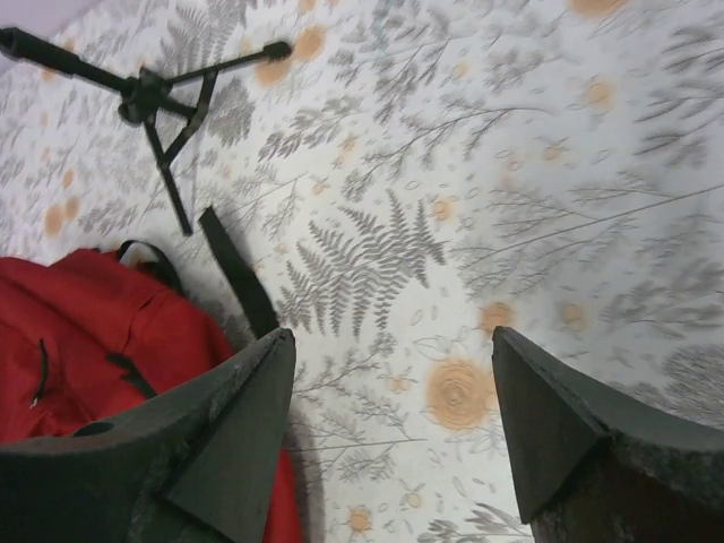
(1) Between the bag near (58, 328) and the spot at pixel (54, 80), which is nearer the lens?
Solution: the bag near (58, 328)
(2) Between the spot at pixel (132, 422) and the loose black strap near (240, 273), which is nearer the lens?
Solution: the spot at pixel (132, 422)
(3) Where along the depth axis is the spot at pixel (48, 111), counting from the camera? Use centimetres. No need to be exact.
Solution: 64 centimetres
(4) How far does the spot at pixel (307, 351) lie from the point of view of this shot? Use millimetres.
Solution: 380 millimetres
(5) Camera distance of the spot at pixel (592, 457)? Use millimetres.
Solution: 71 millimetres
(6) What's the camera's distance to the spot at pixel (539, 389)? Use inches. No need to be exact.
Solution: 4 inches
